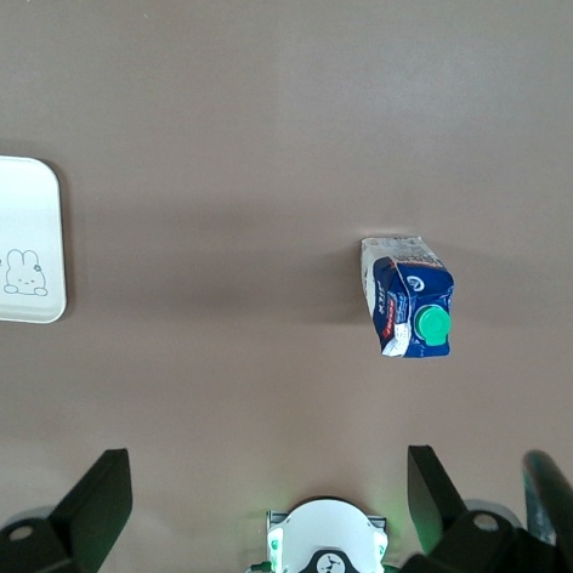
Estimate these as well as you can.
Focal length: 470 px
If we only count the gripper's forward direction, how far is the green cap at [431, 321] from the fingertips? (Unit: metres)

0.253 m

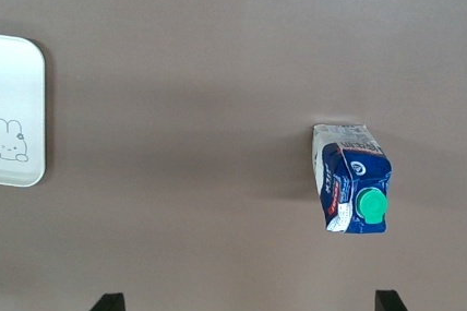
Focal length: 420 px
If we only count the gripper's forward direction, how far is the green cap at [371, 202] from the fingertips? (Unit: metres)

0.256 m

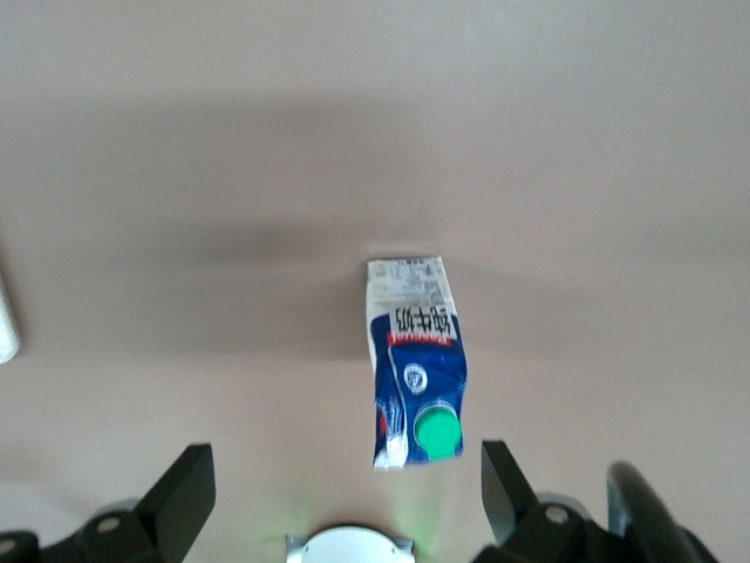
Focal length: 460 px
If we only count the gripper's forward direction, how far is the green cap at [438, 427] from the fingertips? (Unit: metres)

0.125 m

